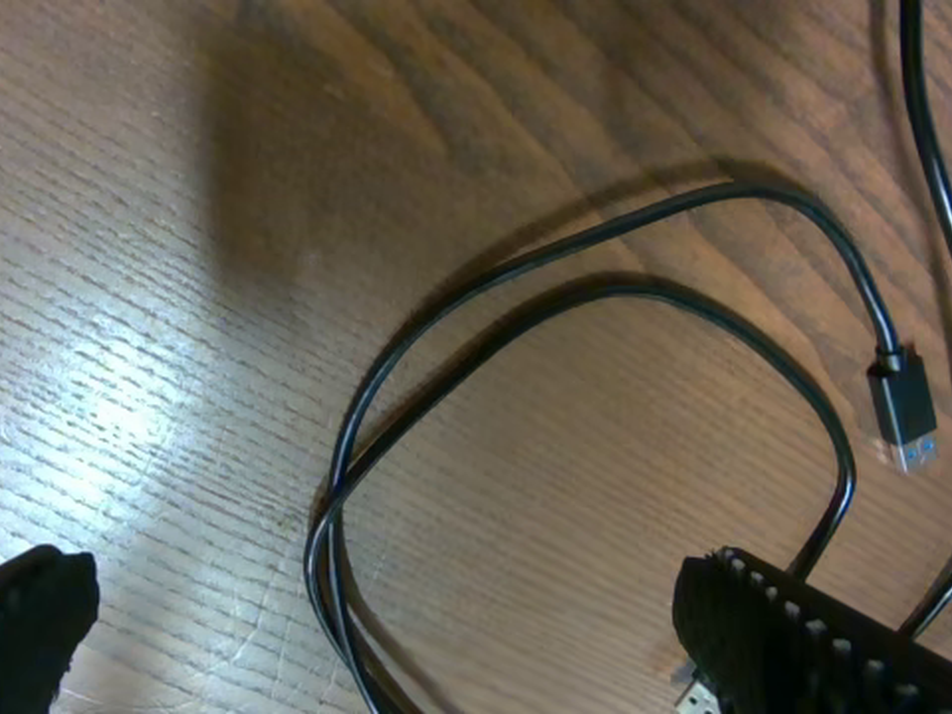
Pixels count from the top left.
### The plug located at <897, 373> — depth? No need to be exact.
8 inches

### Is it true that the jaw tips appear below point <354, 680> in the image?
No

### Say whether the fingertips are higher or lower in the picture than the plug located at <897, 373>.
Lower

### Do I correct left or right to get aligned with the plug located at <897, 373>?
Right

